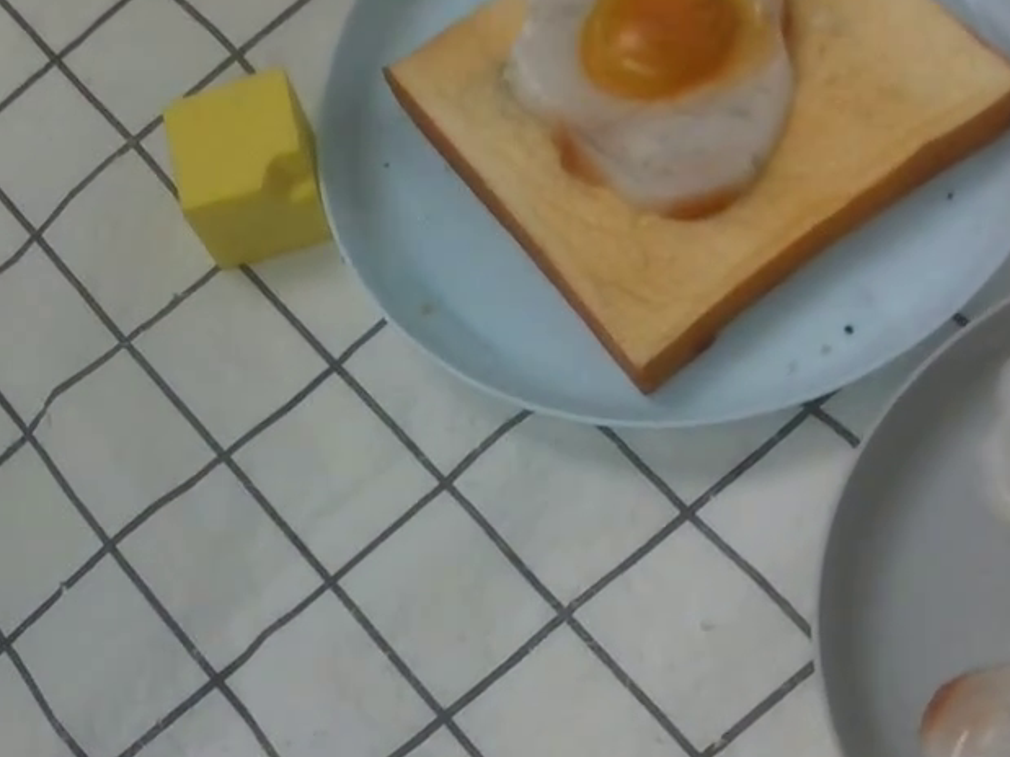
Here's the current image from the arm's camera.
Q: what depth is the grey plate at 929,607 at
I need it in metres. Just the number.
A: 0.343
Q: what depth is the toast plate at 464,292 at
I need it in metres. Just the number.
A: 0.399
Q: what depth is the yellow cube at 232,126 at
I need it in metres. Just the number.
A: 0.393
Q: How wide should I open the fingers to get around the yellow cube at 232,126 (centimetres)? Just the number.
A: 3.7
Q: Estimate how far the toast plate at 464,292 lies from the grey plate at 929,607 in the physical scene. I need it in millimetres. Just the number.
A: 143
